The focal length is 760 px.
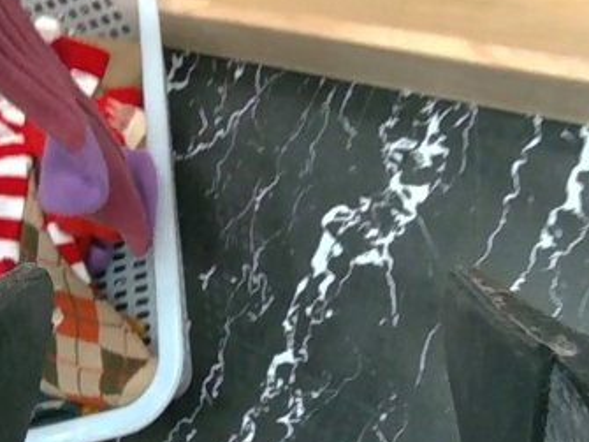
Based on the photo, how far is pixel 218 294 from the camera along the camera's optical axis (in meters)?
0.521

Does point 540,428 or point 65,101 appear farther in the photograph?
point 65,101

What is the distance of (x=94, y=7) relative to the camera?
56.8cm

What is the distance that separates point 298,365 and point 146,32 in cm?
23.4

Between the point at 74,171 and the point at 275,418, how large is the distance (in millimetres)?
222

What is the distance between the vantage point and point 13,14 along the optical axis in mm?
270

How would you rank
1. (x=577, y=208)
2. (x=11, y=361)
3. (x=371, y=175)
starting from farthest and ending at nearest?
(x=371, y=175), (x=577, y=208), (x=11, y=361)

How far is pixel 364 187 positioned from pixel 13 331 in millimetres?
406

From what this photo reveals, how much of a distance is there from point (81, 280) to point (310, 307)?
15.3cm

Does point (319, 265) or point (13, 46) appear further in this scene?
point (319, 265)

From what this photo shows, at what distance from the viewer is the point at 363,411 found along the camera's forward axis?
1.526ft

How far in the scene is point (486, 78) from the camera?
1.589ft

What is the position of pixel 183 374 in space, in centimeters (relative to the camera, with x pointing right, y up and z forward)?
(-6.2, -8.5, 42.9)

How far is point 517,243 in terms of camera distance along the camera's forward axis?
0.476 metres

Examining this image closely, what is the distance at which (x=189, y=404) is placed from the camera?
498mm

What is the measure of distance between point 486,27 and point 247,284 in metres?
0.245

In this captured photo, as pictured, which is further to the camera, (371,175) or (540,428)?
(371,175)

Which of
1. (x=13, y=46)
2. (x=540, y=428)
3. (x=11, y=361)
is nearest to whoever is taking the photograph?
(x=540, y=428)

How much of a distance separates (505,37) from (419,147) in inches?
3.87

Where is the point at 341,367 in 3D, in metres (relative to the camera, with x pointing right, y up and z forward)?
(0.029, -0.090, 0.479)

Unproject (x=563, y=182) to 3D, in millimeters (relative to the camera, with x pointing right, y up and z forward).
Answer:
(169, 25, 481)

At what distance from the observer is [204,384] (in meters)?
0.500

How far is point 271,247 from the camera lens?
0.523 metres
